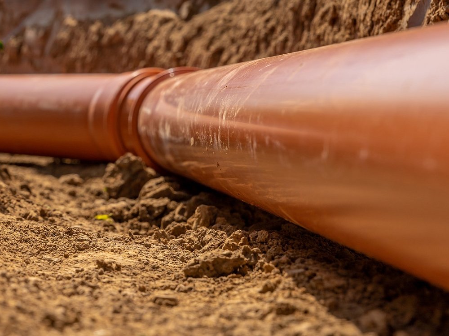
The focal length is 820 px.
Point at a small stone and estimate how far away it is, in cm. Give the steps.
Pixel: (215, 264)
Edge pixels: (182, 270), (245, 258)
Size in pixels = √((245 − 182)² + (270 − 258)²) = 64 px
Real size ≈ 6.1 cm
Depth = focal length × real size ÷ size in pixels = 820 × 6.1 ÷ 64 = 78.2 cm
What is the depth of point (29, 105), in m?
1.416
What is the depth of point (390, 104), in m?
0.619
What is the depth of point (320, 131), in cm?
67.5
